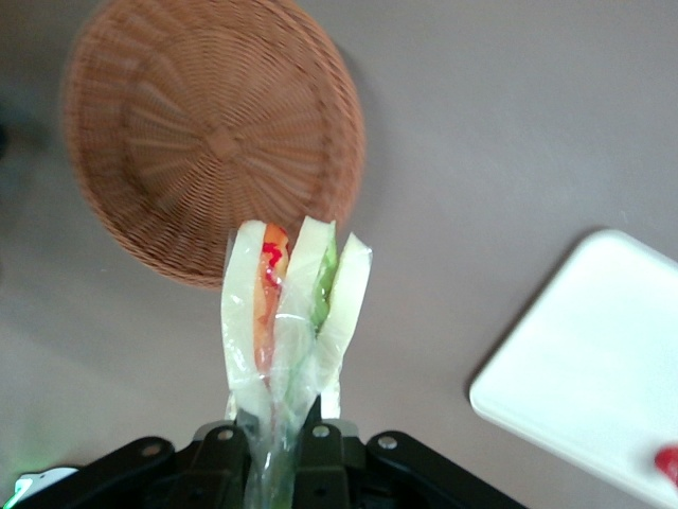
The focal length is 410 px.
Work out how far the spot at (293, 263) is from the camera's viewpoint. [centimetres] ~15.8 centimetres
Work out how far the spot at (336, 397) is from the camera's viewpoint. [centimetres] ~15.1 centimetres
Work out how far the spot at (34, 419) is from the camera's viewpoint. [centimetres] ~58.9 centimetres
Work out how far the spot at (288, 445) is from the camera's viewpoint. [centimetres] ~12.3 centimetres
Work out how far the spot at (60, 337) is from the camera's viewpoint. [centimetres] ~54.0 centimetres
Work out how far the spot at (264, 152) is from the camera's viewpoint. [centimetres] ~42.5 centimetres
